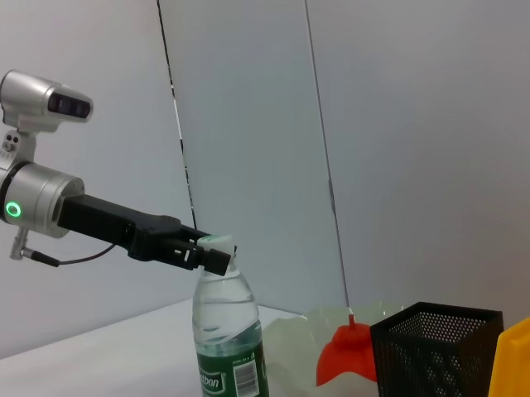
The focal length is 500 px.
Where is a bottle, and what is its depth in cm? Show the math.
Position in the image: (228, 339)
Edge pixels: (192, 321), (258, 313)
Apparent size = √((258 − 192)² + (321 − 313)²) = 66 px
True size ≈ 6.0 cm
Distance from the camera = focal length × true size ÷ apparent size = 500 × 6.0 ÷ 66 = 45.5 cm
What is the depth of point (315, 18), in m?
0.673
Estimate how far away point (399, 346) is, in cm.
37.1
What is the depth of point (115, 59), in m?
0.948
